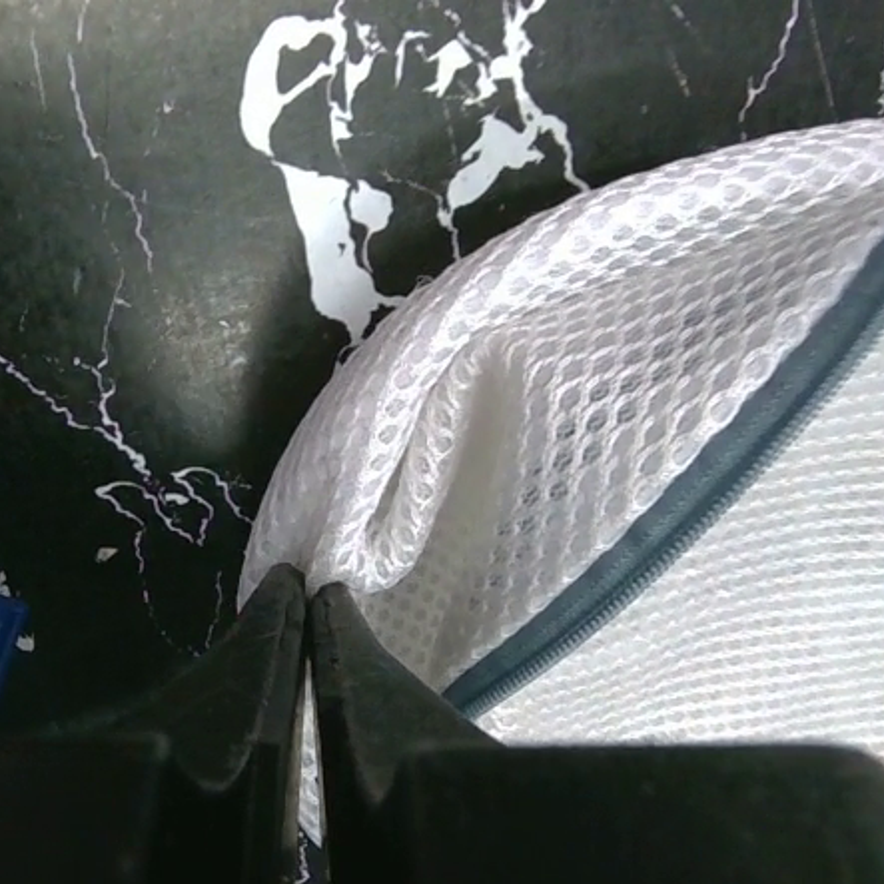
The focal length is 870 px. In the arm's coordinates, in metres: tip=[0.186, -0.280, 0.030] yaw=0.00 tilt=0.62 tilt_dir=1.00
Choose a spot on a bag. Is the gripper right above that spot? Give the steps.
Bag: pixel (725, 469)
Spot straight below the gripper: (280, 557)
Offset right in the picture ≈ 0.047 m
Offset up in the picture ≈ 0.031 m
Picture right, in the arm's axes = (cos(yaw), sin(yaw)) = (cos(0.00), sin(0.00)) = (1.000, 0.000)
Picture up, in the arm's axes = (-sin(yaw), cos(yaw)) = (0.000, 1.000)
Move = offset right * picture right + offset up * picture up = 0.047 * (1.000, 0.000) + 0.031 * (0.000, 1.000) = (0.047, 0.031) m
Goal = tip + move = (0.186, -0.280) + (0.047, 0.031) = (0.233, -0.249) m
Distance to move = sqrt(0.047^2 + 0.031^2) = 0.056 m
Lined up (within 0.02 m)? 0.056 >= 0.02, so no
